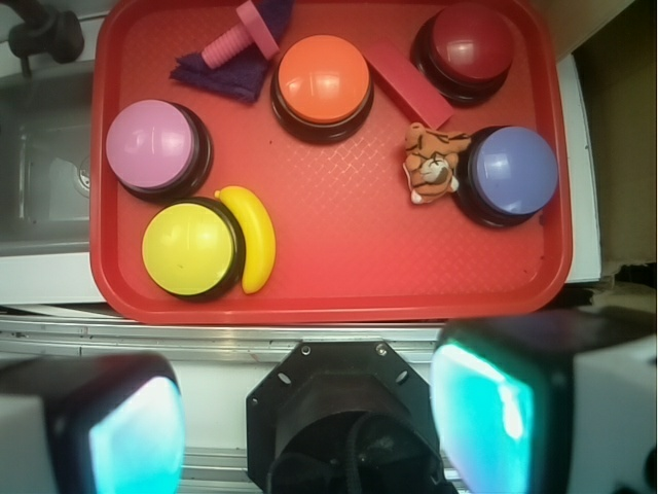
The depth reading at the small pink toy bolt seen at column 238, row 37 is 26.0 cm.
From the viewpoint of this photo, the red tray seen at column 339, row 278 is 28.9 cm away.
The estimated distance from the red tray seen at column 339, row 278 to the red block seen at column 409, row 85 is 17.3 cm.
